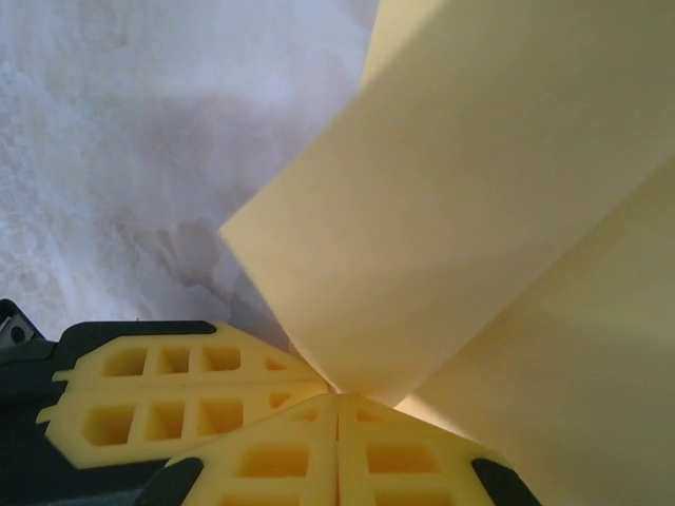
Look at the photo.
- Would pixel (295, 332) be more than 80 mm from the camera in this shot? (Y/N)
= Y.
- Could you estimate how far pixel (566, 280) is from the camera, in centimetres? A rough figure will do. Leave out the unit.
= 7
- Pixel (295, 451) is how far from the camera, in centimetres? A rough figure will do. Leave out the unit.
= 7
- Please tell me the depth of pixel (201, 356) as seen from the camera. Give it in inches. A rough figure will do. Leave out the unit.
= 4
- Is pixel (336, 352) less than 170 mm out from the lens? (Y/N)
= Y.
